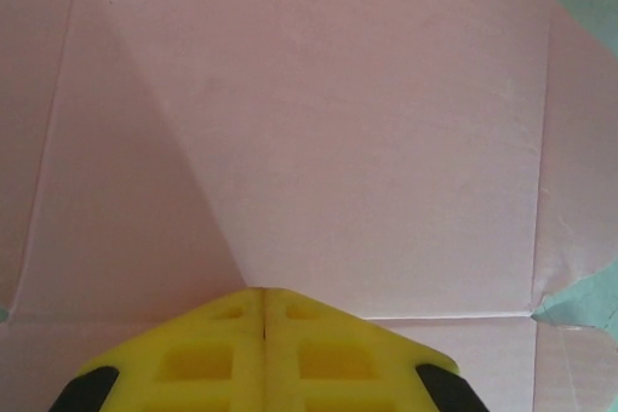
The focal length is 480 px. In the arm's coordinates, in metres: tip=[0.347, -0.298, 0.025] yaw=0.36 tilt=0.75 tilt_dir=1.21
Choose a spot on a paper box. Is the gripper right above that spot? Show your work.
Paper box: at (187, 74)
Spot straight below the gripper: (246, 308)
Gap right in the image ≈ -0.015 m
Gap up in the image ≈ 0.047 m
Image right, in the arm's axes = (cos(yaw), sin(yaw)) = (cos(0.36), sin(0.36)) = (0.936, 0.352)
Image up, in the arm's axes = (-sin(yaw), cos(yaw)) = (-0.352, 0.936)
Move = gap right × image right + gap up × image up = -0.015 × (0.936, 0.352) + 0.047 × (-0.352, 0.936) = (-0.031, 0.039) m
Goal = tip + move = (0.347, -0.298) + (-0.031, 0.039) = (0.316, -0.259) m
Length of the move = √((-0.031)² + 0.039²) = 0.050 m
Lined up (within 0.02 m)? 0.050 ≥ 0.02, so no
